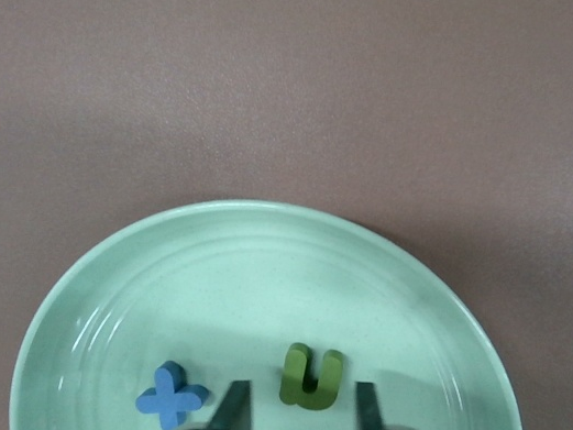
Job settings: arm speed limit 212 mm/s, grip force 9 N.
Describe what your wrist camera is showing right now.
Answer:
A pale green plate sits on a brown surface, holding a blue plus-shaped piece and a green U-shaped piece, with dark gripper fingertips at the bottom edge.
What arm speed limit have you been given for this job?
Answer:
The arm speed limit is 212 mm/s.
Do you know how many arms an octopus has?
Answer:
An octopus has eight arms.
Relative to the hand, does the green plate seen at (105, 310) fall on the left or right?
Answer:
Left.
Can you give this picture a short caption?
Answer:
Two small colored shapes on a mint-green plate beneath a robot gripper.
What distance separates the green plate seen at (105, 310) from the camera, in inches?
Answer:
6.8 inches.
